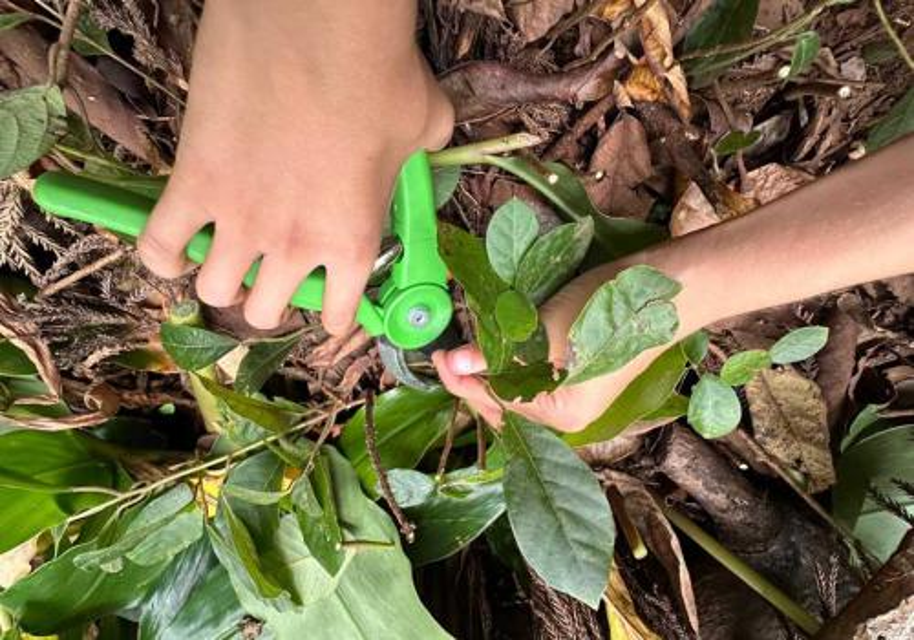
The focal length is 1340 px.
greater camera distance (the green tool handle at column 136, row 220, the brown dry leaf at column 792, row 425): The brown dry leaf
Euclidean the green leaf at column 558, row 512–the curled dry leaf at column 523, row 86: 17.3 cm
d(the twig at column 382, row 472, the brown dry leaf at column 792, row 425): 20.2 cm
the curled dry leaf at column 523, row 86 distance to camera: 54.5 cm
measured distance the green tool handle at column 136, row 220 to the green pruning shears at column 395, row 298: 10.2 cm
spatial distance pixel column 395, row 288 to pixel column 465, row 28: 11.4 cm
